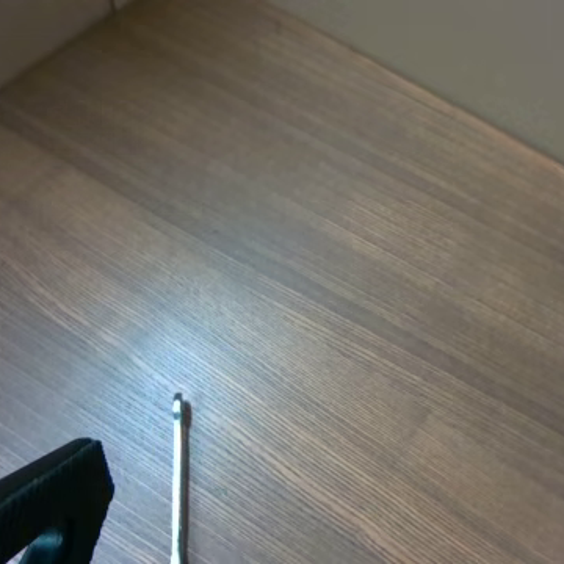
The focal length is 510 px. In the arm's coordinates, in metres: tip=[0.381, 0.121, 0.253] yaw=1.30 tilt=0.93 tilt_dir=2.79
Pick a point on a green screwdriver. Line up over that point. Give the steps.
Green screwdriver: at (177, 472)
Spot straight below the gripper: (308, 518)
Offset right in the image ~ -0.087 m
Offset up in the image ~ 0.027 m
Image right, in the arm's axes = (cos(yaw), sin(yaw)) = (cos(1.30), sin(1.30)) = (0.267, 0.964)
Image up, in the arm's axes = (-sin(yaw), cos(yaw)) = (-0.964, 0.267)
Move = offset right * image right + offset up * image up = -0.087 * (0.267, 0.964) + 0.027 * (-0.964, 0.267) = (-0.049, -0.077) m
New position = tip + move = (0.381, 0.121) + (-0.049, -0.077) = (0.332, 0.044) m
Distance to move = sqrt((-0.049)**2 + (-0.077)**2) = 0.091 m
Lined up before the move (within 0.02 m)? 0.091 >= 0.02, so no
